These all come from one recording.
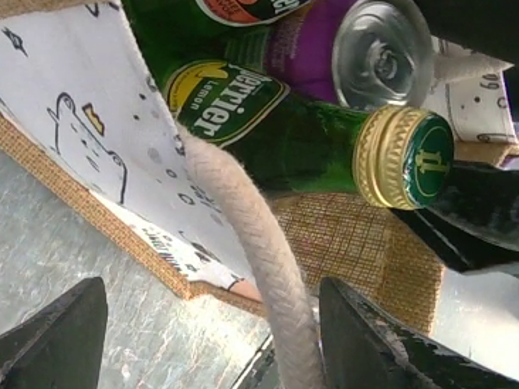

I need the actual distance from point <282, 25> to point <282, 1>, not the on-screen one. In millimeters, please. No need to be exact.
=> Approximately 30 millimetres.
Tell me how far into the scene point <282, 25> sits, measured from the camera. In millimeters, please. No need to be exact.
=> Approximately 217 millimetres.
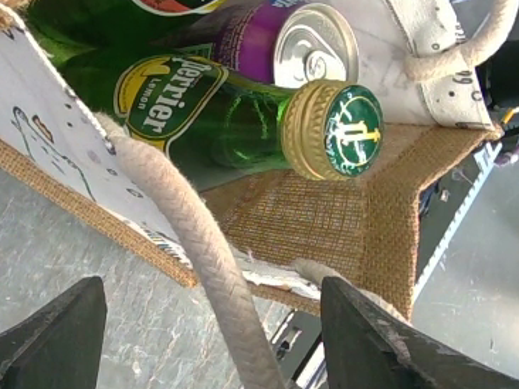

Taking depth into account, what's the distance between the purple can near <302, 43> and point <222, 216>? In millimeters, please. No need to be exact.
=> Approximately 132 millimetres.
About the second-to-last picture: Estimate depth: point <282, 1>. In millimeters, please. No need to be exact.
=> Approximately 187 millimetres.
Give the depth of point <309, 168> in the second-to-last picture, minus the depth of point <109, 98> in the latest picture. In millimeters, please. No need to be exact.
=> -37 millimetres.
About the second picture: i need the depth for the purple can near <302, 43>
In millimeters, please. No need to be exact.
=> Approximately 238 millimetres.
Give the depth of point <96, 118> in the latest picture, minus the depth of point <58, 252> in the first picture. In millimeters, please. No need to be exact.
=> -138 millimetres.
